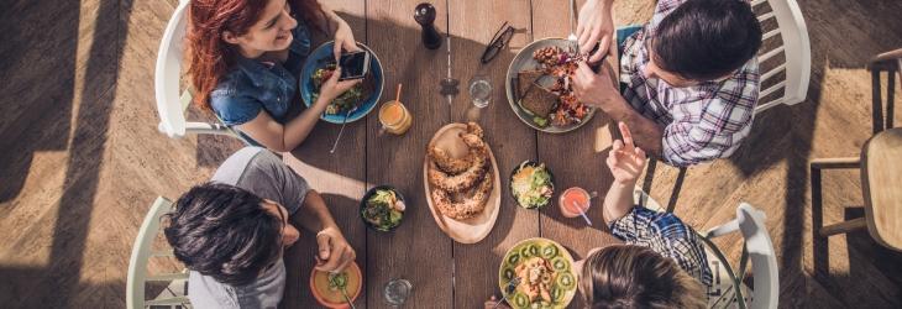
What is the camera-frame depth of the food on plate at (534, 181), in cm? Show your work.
Opposite edges: (531, 160), (531, 209)
Physical span across the line of sight ~ 17.1 cm
Span in the image = 209 - 160 = 49 px
Focal length ~ 500 px
Distance = focal length * physical span / span in the image = 500 * 17.1 / 49 = 174.5 cm
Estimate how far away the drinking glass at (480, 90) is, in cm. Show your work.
Opposite edges: (480, 76), (480, 108)
Physical span across the line of sight ~ 12.0 cm
Span in the image = 108 - 76 = 32 px
Distance = focal length * physical span / span in the image = 500 * 12.0 / 32 = 187.5 cm
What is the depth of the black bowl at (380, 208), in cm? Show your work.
Opposite edges: (382, 185), (383, 231)
Physical span across the line of sight ~ 16.7 cm
Span in the image = sqrt((383 - 382)**2 + (231 - 185)**2) = 46 px
Distance = focal length * physical span / span in the image = 500 * 16.7 / 46 = 181.5 cm
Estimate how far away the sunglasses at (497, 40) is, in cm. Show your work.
Opposite edges: (511, 25), (481, 65)
Physical span across the line of sight ~ 19.3 cm
Span in the image = sqrt((511 - 481)**2 + (65 - 25)**2) = 50 px
Distance = focal length * physical span / span in the image = 500 * 19.3 / 50 = 193.0 cm
